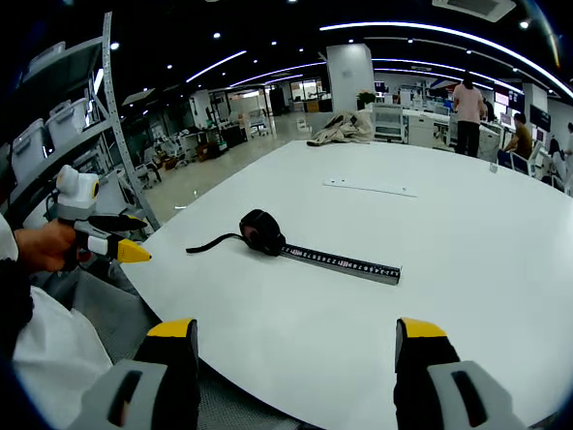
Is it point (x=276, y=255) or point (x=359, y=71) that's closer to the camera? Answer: point (x=276, y=255)
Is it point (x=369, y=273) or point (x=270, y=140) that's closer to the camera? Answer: point (x=369, y=273)
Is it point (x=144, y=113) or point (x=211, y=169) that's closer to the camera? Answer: point (x=211, y=169)
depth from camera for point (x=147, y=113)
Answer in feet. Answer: approx. 15.5 feet
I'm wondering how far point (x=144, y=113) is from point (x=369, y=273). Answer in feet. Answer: approx. 23.3 feet
